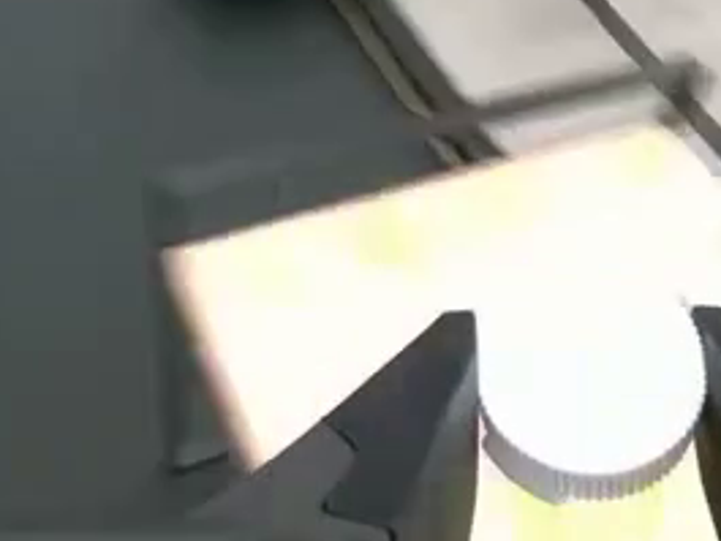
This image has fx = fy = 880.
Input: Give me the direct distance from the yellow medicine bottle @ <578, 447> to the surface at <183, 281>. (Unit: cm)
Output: About 19.5 centimeters
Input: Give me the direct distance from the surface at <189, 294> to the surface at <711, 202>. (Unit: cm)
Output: About 19.0 centimeters
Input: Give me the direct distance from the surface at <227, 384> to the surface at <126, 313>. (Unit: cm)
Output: About 19.4 centimeters
